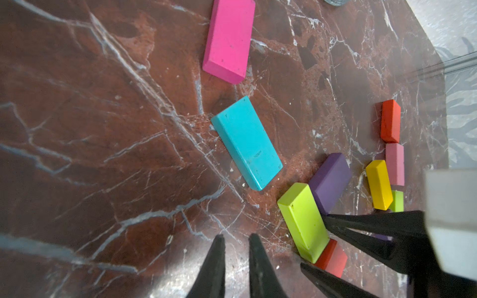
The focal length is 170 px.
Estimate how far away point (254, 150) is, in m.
0.121
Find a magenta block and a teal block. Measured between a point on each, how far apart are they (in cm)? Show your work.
Magenta block: pixel (228, 39), depth ~ 11.5 cm
Teal block: pixel (246, 143), depth ~ 11.8 cm
Offset across the image ~ 6.9 cm
Depth offset = 11.8 - 11.5 = 0.3 cm
Distance = sqrt(offset across the image**2 + depth offset**2) = sqrt(6.9**2 + 0.3**2) = 6.9 cm
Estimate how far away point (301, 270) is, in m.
0.147
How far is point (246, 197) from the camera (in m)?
0.133
